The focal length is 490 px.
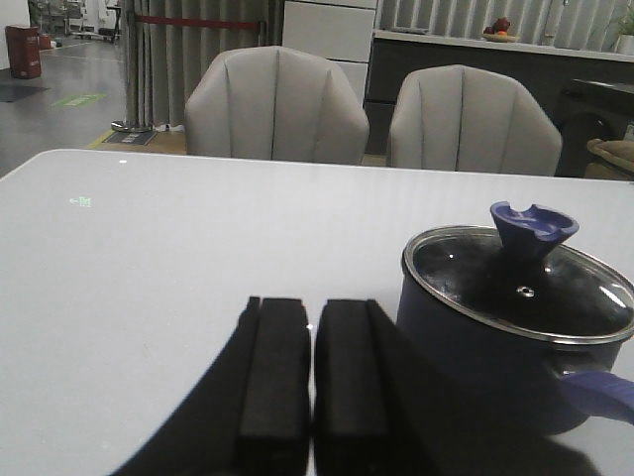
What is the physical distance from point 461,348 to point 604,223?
0.584m

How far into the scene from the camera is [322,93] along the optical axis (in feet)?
3.871

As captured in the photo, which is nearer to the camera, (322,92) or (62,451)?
(62,451)

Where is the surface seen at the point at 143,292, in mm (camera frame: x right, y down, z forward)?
(-166, 70, 466)

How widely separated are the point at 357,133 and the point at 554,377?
89.8cm

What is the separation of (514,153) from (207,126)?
0.759 metres

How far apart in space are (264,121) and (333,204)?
0.522m

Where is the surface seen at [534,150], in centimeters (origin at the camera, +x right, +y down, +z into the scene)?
(53.5, -16.7, 121.4)

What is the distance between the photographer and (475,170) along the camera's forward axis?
126.6 cm

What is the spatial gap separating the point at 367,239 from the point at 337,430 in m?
0.548

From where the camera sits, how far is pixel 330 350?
0.097 m

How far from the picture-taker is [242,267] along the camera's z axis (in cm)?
53.0

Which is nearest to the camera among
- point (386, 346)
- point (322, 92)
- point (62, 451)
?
point (386, 346)

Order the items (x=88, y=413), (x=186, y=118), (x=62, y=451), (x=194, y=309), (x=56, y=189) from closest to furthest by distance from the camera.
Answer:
(x=62, y=451) < (x=88, y=413) < (x=194, y=309) < (x=56, y=189) < (x=186, y=118)

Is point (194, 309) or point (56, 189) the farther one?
point (56, 189)

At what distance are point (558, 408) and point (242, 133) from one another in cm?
95.3

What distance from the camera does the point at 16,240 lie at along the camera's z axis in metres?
0.534

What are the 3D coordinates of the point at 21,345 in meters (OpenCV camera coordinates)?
(-0.228, 0.098, 0.380)

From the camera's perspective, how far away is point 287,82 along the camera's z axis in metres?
1.188

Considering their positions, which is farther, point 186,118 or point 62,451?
point 186,118

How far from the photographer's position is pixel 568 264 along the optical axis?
38.6 cm

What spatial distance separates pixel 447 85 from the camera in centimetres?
125.2

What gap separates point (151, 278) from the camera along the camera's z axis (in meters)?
0.490
